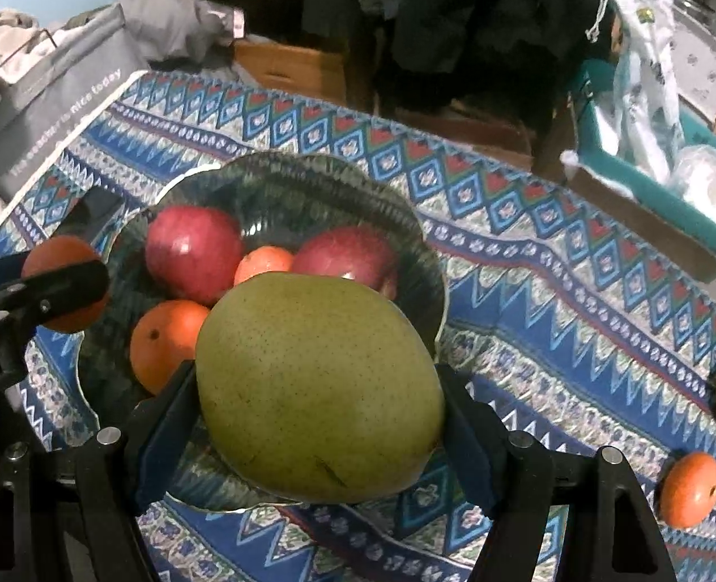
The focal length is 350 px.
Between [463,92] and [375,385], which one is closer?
[375,385]

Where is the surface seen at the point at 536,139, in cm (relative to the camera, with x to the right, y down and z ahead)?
(35.4, -28.2, 56.7)

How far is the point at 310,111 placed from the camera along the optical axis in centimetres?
30.0

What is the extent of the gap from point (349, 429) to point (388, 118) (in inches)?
30.54

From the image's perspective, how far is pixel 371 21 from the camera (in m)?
0.434

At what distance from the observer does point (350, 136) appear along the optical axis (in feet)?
0.947

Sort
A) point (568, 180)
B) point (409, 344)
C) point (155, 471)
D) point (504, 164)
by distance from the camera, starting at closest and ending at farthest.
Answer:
point (155, 471), point (409, 344), point (504, 164), point (568, 180)

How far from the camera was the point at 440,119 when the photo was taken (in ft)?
2.055

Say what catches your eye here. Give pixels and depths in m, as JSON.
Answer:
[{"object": "pear", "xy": [318, 386], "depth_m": 0.082}]

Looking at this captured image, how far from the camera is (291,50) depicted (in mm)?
642

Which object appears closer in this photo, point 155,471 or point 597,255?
point 155,471

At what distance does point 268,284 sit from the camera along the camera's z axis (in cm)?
10.1

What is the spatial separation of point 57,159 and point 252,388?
1.554ft

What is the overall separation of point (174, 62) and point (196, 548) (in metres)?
0.842

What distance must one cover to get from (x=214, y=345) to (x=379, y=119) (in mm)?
270

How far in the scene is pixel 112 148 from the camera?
32.2 cm

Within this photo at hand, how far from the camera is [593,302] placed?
219mm

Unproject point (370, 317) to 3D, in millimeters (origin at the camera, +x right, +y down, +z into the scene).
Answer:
(3, 7, 94)
